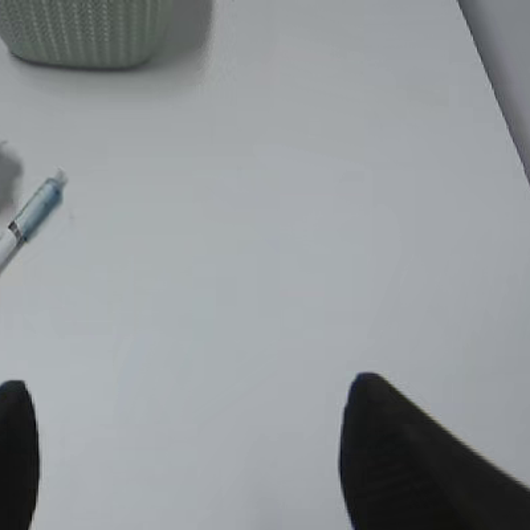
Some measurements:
how far the pale blue pen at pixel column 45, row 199 from gripper fingers
Use cm. Digits only. 33.7
Determine the displacement, expressed in the gripper frame, that brings the fingertips to the woven basket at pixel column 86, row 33. Use cm. Digits only. Use signs: + is right and up and forward. [-6.9, +4.9, +41.0]
